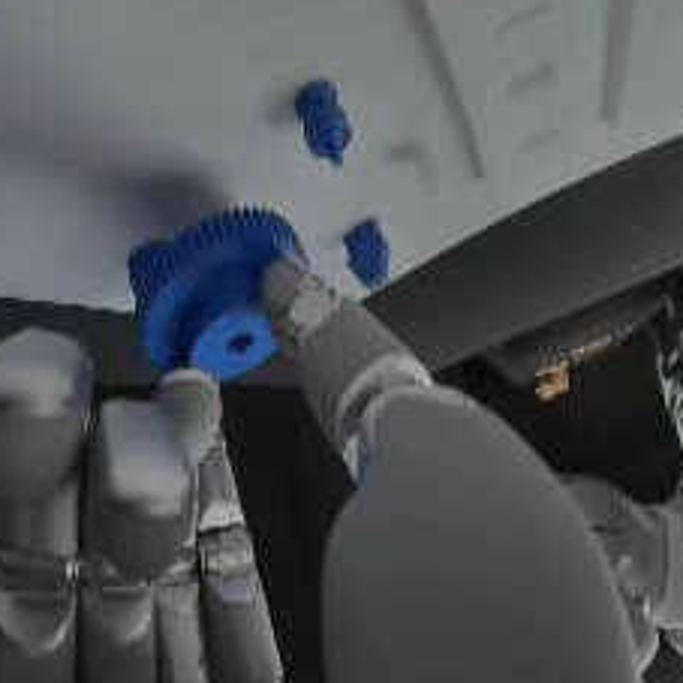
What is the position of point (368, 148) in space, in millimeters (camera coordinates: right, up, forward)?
(11, 59, 153)

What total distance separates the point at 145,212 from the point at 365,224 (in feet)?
0.333

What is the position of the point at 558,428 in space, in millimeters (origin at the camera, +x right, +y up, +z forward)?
(1523, -415, 2629)

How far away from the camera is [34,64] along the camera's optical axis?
0.073 m

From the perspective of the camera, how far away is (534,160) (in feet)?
0.609

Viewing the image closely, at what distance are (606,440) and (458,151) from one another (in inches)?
115.61

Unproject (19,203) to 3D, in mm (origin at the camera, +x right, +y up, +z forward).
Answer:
(-97, 41, 102)

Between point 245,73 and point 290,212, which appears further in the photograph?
point 290,212

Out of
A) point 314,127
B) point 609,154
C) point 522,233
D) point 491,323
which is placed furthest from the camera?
point 491,323

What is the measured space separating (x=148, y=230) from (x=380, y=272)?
0.339 ft

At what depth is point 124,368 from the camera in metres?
0.250

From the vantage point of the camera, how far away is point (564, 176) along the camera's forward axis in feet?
0.681

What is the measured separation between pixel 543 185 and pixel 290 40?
6.52 inches

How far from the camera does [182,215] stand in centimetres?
14.5

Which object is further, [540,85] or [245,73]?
[540,85]

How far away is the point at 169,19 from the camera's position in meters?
0.084

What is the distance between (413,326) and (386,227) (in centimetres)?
20.6

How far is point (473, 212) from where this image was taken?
22.3cm

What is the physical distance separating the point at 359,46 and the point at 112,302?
0.443ft

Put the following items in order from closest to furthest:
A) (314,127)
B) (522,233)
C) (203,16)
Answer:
(203,16), (314,127), (522,233)

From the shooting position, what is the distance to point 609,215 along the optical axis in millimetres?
295

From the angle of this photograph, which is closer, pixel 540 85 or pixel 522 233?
pixel 540 85

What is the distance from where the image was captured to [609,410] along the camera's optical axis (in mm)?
2492
